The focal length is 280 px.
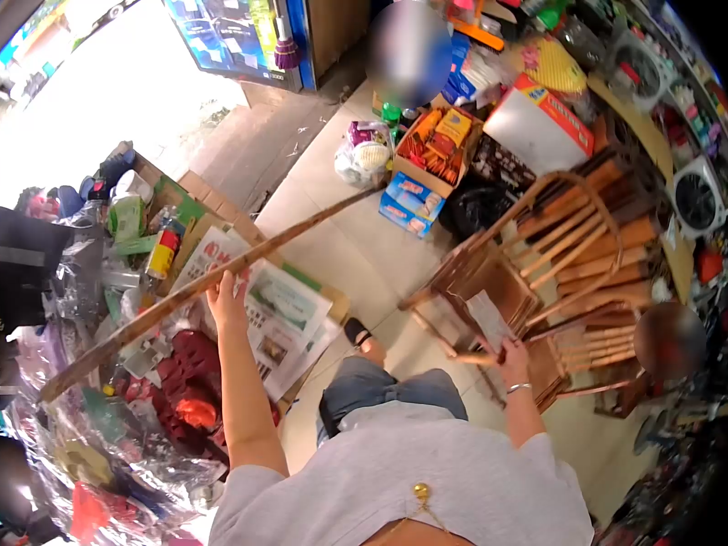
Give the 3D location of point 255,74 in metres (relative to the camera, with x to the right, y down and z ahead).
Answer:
(-0.704, -1.383, 1.465)

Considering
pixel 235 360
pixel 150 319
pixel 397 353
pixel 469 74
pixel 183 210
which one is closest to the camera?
pixel 150 319

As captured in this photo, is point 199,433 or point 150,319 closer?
point 150,319

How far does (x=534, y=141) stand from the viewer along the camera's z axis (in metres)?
0.959

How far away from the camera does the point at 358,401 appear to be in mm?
538

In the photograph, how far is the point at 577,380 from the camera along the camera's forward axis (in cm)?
124.7

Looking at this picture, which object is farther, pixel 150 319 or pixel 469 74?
pixel 469 74

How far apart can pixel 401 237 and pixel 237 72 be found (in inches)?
65.64

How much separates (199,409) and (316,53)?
1.820 meters

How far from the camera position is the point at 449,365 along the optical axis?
4.250 feet

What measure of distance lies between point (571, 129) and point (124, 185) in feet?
4.939

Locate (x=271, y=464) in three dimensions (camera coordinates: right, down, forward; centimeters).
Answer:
(-12.4, 27.2, 31.2)

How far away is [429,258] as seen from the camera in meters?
1.444

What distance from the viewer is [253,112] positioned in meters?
1.844

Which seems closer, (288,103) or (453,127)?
(453,127)

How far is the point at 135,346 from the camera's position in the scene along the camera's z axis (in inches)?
18.94

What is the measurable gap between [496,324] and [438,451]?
0.427 m

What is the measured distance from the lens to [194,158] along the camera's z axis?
1.886 meters

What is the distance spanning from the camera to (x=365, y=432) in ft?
0.912

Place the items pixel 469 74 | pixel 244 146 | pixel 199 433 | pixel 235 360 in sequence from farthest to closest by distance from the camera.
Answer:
pixel 244 146 → pixel 469 74 → pixel 199 433 → pixel 235 360

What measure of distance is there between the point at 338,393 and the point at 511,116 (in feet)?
3.699

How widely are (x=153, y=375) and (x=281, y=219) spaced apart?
1074 millimetres

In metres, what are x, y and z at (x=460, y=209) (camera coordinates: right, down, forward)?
(0.452, -0.289, 1.221)
